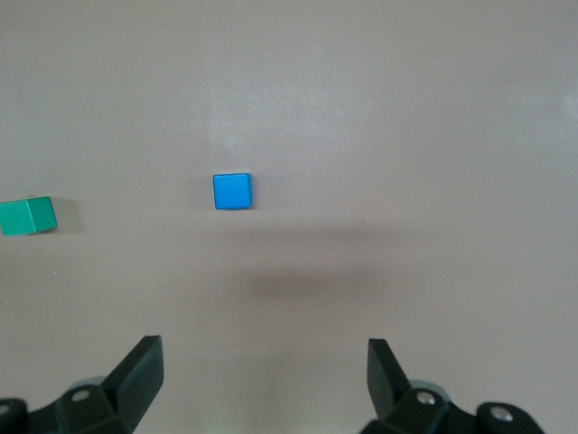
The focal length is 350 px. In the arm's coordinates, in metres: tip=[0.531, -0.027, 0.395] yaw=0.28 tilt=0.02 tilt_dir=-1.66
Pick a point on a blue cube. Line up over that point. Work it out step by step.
Blue cube: at (232, 190)
Going straight down, the gripper lands at: (283, 223)
Offset right in the image ~ -0.071 m
Offset up in the image ~ 0.057 m
Image right, in the arm's axes = (cos(yaw), sin(yaw)) = (cos(0.28), sin(0.28)) = (0.961, 0.276)
Image up, in the arm's axes = (-sin(yaw), cos(yaw)) = (-0.276, 0.961)
Move = offset right * image right + offset up * image up = -0.071 * (0.961, 0.276) + 0.057 * (-0.276, 0.961) = (-0.084, 0.035) m
Target = tip + move = (0.531, -0.027) + (-0.084, 0.035) = (0.447, 0.008) m
Distance to move = sqrt((-0.084)**2 + 0.035**2) = 0.091 m
Lined up to begin with (within 0.02 m)? 0.091 >= 0.02, so no
